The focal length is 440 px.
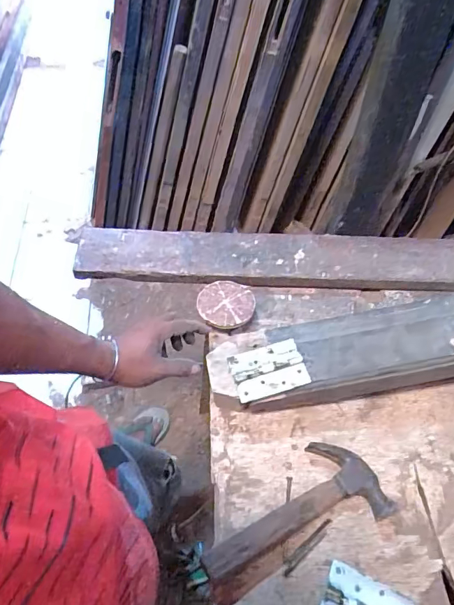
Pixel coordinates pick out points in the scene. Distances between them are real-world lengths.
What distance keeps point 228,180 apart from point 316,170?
32.3cm

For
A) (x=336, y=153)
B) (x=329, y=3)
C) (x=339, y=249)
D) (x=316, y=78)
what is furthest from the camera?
(x=336, y=153)

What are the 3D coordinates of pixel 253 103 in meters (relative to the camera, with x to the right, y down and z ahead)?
(0.085, -0.646, 1.428)

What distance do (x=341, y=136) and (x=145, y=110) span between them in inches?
27.21

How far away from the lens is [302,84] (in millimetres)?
1302

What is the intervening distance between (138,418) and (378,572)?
33.81 inches

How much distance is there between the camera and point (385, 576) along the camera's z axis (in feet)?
1.70

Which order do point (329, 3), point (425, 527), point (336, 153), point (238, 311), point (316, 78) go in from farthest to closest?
point (336, 153) → point (316, 78) → point (329, 3) → point (238, 311) → point (425, 527)

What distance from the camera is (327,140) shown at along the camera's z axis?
4.964ft

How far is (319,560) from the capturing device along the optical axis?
525mm

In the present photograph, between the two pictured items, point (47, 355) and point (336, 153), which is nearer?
point (47, 355)

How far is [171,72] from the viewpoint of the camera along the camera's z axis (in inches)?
52.32

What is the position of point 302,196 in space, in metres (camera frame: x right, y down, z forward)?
(0.294, -0.411, 1.708)

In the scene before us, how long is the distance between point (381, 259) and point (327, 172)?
3.144ft

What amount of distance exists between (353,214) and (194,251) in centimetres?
114.7

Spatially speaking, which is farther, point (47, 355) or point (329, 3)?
point (329, 3)

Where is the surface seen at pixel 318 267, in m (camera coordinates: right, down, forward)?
(0.157, -0.061, 0.759)

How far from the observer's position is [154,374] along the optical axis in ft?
1.81

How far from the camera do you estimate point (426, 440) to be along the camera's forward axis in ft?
2.04

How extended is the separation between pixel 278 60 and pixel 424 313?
0.93 meters

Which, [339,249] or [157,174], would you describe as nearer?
[339,249]

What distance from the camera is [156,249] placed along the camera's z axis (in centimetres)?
76.4

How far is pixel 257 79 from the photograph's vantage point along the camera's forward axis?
1345 millimetres
